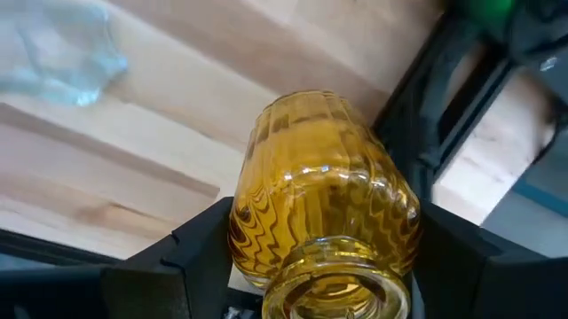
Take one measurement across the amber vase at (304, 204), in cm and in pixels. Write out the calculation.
Physical size ≈ 5.3 cm
Opposite edges: (232, 204), (419, 204)
Size in the image = 419 - 232 = 187 px
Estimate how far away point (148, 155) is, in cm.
21.4
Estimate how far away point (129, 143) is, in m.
0.208
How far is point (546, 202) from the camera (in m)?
1.136
